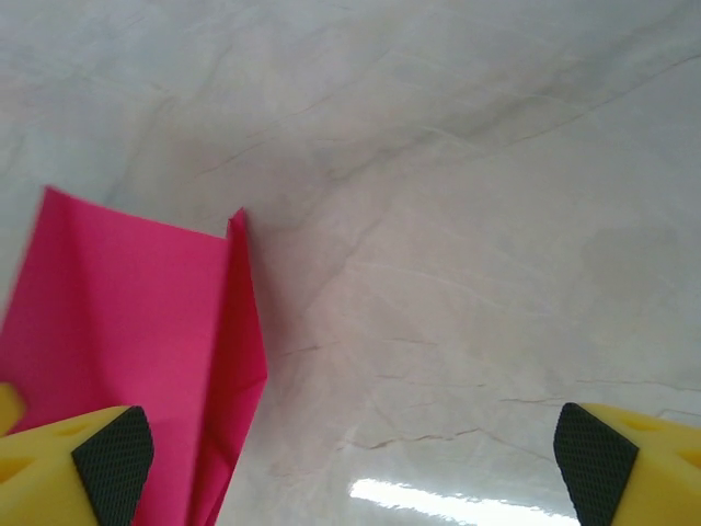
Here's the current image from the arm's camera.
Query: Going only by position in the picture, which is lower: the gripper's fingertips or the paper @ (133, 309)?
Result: the gripper's fingertips
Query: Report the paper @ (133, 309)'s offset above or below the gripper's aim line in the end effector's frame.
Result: down: 2.2 cm
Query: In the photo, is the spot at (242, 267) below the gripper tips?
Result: no
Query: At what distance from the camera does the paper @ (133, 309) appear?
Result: ~17.7 cm
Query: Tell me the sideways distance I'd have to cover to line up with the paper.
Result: left: 9.0 cm
